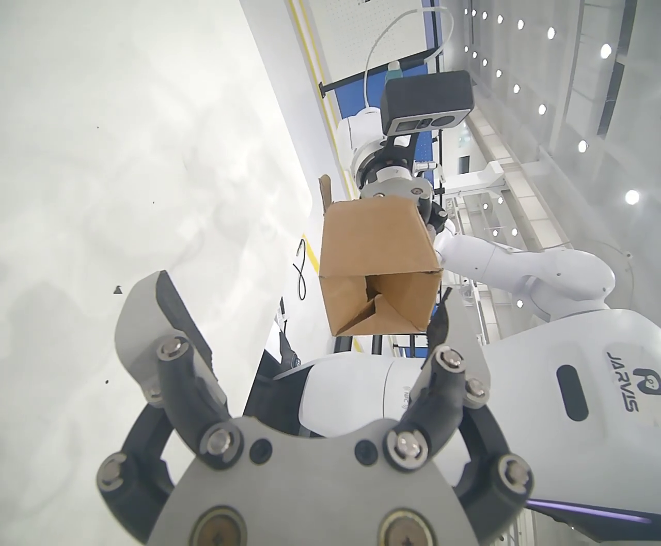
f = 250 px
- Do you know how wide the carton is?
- approx. 79mm
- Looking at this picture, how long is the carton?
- approx. 124mm
